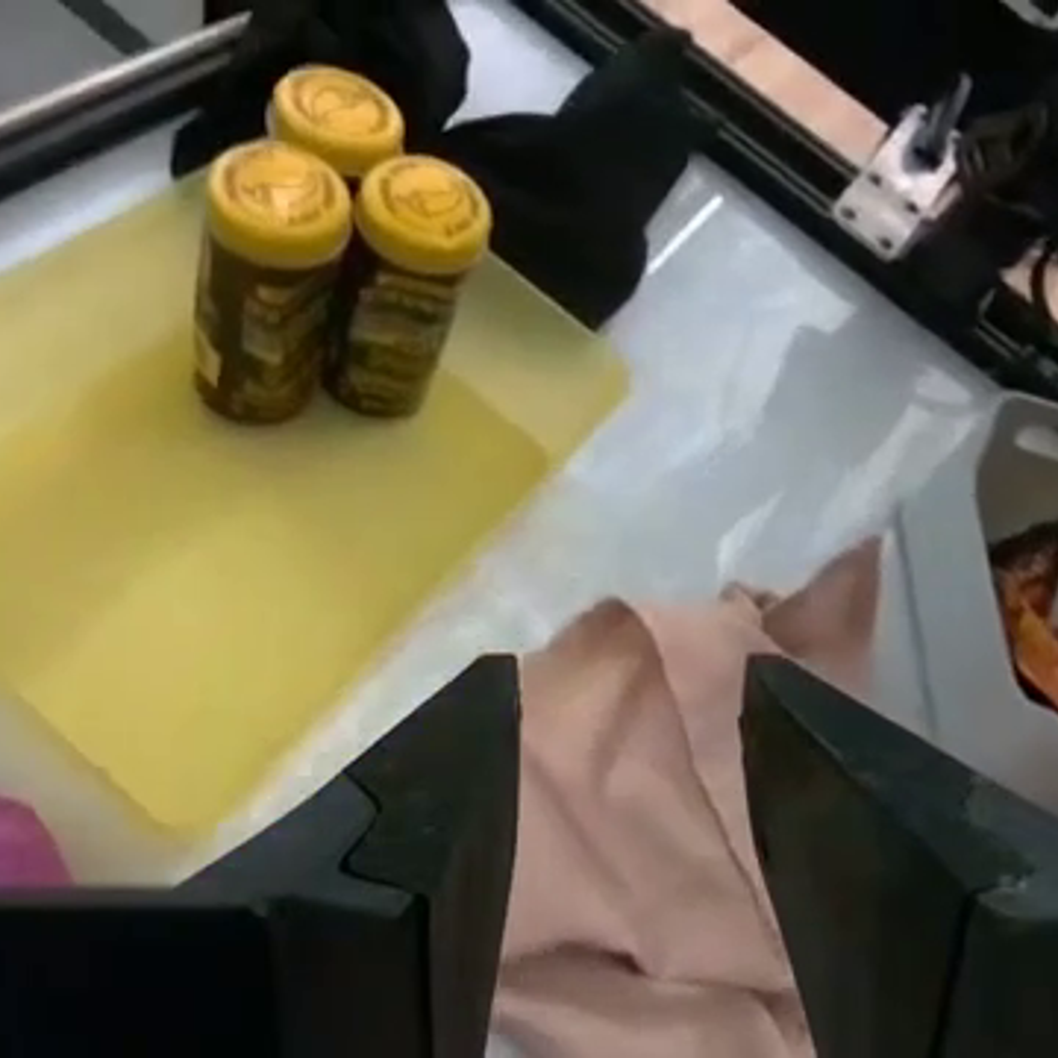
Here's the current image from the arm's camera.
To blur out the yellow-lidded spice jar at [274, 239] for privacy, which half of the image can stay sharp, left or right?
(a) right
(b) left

a

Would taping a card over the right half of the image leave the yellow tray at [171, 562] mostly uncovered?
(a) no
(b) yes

b

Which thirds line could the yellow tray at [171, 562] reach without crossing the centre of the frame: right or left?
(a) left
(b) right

a

